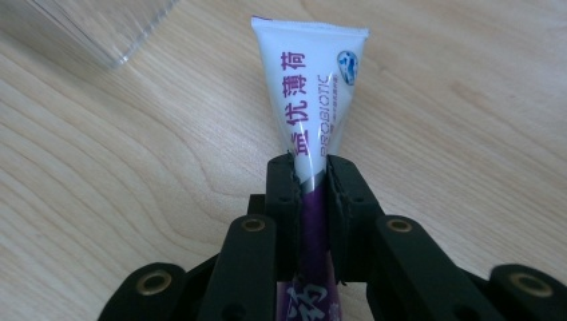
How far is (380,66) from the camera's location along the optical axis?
149mm

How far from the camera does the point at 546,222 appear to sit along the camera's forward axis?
0.424 ft

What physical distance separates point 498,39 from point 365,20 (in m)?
0.07

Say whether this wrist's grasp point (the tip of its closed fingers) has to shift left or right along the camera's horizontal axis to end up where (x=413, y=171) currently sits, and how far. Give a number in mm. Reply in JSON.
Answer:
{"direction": "right", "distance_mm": 52}

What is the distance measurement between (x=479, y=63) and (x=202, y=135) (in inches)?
5.71

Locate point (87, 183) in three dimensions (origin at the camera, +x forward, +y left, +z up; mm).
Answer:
(137, 93, -11)

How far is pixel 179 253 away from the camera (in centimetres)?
12.9

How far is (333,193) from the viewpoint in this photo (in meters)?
0.09

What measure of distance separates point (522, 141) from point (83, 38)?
0.683ft

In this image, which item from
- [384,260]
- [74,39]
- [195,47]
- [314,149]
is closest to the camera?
[384,260]

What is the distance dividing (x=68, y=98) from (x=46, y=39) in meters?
0.04

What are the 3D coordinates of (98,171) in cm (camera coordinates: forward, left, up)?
(13.8, 8.8, -0.6)

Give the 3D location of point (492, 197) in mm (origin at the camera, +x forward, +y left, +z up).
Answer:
(132, -96, -17)

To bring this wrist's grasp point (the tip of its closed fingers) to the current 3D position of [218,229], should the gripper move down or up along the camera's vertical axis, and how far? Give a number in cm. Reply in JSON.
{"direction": "down", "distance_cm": 2.5}

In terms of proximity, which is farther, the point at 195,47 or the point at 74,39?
the point at 195,47

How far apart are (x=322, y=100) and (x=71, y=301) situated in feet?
0.44

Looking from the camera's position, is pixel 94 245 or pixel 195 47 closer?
pixel 94 245

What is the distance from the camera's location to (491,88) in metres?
0.14

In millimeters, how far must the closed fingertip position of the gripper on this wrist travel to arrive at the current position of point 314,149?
24

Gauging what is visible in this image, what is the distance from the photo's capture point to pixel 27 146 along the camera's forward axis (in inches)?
5.61

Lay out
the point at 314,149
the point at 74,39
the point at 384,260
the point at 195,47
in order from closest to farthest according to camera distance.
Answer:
1. the point at 384,260
2. the point at 314,149
3. the point at 74,39
4. the point at 195,47

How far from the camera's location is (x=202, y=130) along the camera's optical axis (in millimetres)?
143

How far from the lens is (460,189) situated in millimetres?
133

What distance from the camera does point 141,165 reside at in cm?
13.9

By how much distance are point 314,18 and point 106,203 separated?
141 millimetres

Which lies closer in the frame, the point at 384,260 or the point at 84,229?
the point at 384,260

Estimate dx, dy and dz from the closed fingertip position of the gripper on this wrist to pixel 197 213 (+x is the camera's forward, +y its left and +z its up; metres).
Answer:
(0.021, 0.048, -0.018)
